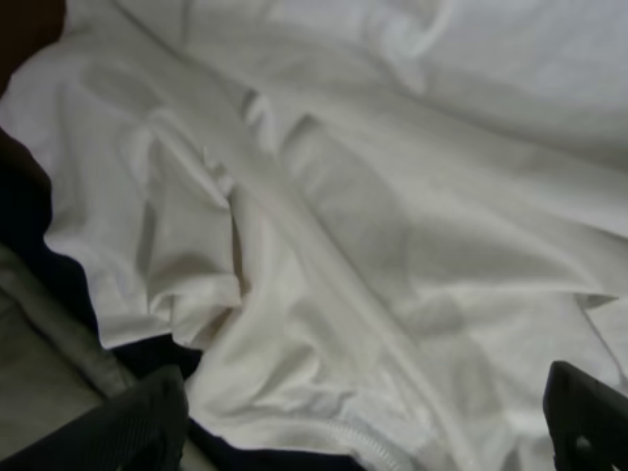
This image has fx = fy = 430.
If I jog the gripper right, will it be heading toward the black garment at <8, 236>? Reply YES or NO.
Answer:
NO.
Getting the khaki garment at <3, 380> to the creased t-shirt at <474, 196> means moving it which way on screen, right or left?
Answer:
right
In the image, going from the khaki garment at <3, 380> to the black garment at <8, 236>, is the direction up or down?
Answer:
up
